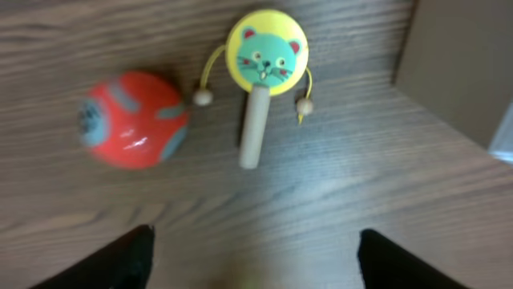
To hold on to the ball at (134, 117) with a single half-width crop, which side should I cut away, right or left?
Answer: right
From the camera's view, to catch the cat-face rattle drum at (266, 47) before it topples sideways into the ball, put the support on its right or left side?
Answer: left
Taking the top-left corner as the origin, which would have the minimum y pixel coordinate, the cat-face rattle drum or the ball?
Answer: the cat-face rattle drum
